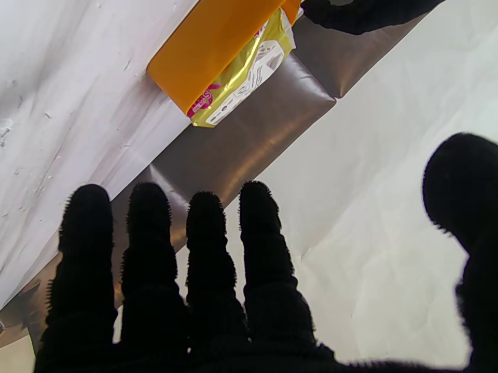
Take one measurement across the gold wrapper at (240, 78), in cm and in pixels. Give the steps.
True size ≈ 13.5 cm
Edge pixels: (199, 126), (289, 24)
Size in the image = √((289 - 199)² + (126 - 24)²) = 136 px
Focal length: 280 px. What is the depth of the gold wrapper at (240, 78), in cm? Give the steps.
Distance = focal length · true size / size in the image = 280 · 13.5 / 136 = 27.8 cm
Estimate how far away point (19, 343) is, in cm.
58.4
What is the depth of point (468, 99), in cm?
63.4
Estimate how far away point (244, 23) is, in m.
0.259
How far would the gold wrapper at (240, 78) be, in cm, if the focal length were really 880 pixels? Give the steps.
Distance = focal length · true size / size in the image = 880 · 13.5 / 136 = 87.4 cm
